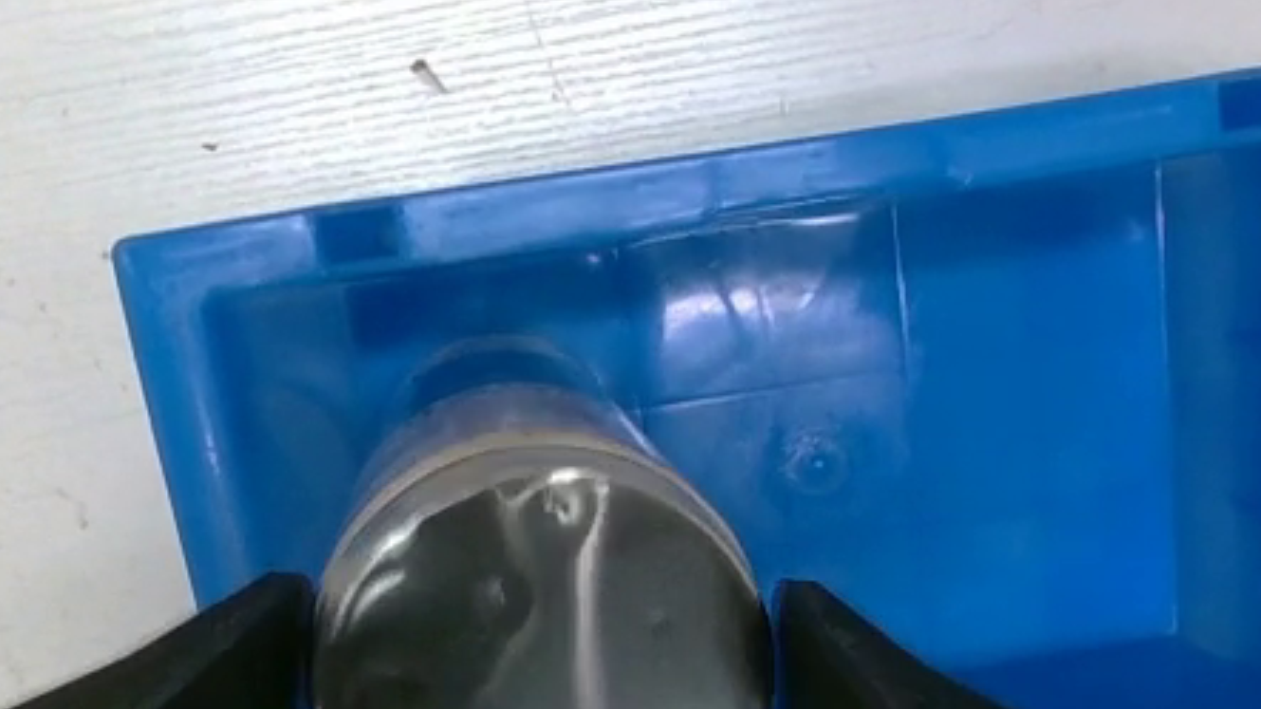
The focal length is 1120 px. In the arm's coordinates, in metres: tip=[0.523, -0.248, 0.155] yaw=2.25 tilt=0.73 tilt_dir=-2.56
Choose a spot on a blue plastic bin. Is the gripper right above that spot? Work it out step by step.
Blue plastic bin: at (1006, 374)
Spot straight below the gripper: (536, 603)
Offset right in the picture: about 0.124 m
Offset up in the picture: about 0.020 m
Picture right, in the arm's axes = (cos(yaw), sin(yaw)) = (cos(2.25), sin(2.25)) = (-0.628, 0.778)
Picture up, in the arm's axes = (-sin(yaw), cos(yaw)) = (-0.778, -0.628)
Move = offset right * picture right + offset up * picture up = 0.124 * (-0.628, 0.778) + 0.020 * (-0.778, -0.628) = (-0.093, 0.084) m
New position = tip + move = (0.523, -0.248) + (-0.093, 0.084) = (0.430, -0.164) m
Distance to move = sqrt((-0.093)^2 + 0.084^2) = 0.125 m
Lined up (within 0.02 m)? 0.125 >= 0.02, so no
